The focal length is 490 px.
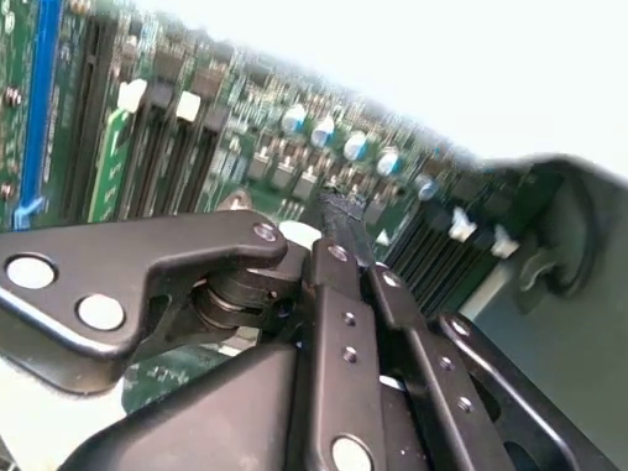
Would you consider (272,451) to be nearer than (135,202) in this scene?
Yes

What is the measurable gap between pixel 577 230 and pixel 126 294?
0.178 metres

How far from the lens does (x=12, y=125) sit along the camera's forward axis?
172mm

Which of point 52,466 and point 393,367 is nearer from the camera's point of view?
point 52,466

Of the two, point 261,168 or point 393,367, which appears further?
point 261,168

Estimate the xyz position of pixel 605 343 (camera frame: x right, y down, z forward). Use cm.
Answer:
(9.6, 3.5, 16.2)

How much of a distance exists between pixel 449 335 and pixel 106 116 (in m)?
0.154

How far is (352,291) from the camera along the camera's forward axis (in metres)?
0.108

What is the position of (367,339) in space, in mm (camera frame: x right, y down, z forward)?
(10, 19, 90)

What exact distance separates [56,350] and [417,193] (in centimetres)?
16.7

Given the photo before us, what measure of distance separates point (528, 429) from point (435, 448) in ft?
0.105

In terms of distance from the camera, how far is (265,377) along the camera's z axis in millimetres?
77

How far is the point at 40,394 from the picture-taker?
0.215 feet

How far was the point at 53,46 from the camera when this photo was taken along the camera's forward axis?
17.6cm

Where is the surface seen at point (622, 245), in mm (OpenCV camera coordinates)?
(106, 3, 171)

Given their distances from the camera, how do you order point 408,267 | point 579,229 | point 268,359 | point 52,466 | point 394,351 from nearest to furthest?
1. point 52,466
2. point 268,359
3. point 394,351
4. point 579,229
5. point 408,267

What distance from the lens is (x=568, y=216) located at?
0.200 meters

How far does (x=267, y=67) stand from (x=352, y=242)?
0.083m

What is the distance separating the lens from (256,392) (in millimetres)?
73

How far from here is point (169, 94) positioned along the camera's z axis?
18.4cm

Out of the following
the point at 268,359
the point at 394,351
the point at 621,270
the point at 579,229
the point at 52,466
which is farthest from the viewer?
the point at 579,229

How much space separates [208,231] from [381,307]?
4.3 centimetres

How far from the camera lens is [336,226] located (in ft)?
0.465
